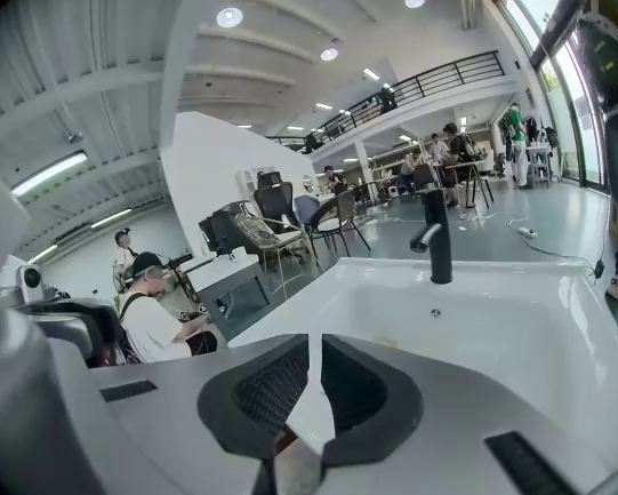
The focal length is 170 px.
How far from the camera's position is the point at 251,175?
3.733 metres

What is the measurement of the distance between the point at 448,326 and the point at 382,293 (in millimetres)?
148

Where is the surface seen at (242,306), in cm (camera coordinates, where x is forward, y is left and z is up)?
(116.5, 47.5, -42.3)

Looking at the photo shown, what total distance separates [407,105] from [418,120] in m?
0.533

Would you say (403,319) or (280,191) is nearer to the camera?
(403,319)

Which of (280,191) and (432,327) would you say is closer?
(432,327)

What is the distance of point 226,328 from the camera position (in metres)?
0.908

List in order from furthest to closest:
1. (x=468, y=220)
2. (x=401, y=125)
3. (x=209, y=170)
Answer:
(x=401, y=125), (x=209, y=170), (x=468, y=220)

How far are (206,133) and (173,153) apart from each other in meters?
0.887

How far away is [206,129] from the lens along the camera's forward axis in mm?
2825

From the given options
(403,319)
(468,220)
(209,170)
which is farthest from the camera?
(209,170)

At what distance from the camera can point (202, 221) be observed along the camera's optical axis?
264.1 centimetres

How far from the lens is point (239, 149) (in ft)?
11.472

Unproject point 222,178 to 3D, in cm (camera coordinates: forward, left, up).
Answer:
(315.5, 173.3, 136.8)

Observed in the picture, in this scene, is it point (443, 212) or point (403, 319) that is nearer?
point (443, 212)

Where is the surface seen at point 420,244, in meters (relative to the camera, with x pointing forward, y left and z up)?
(0.222, -0.160, 0.005)

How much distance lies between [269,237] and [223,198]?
2603 millimetres

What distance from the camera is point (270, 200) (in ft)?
6.269

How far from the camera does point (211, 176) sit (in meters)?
2.969

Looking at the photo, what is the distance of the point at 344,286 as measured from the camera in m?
0.415

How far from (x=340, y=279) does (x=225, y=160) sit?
12.483 feet

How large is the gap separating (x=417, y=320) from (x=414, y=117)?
5738mm

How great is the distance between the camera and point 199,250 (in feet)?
8.761
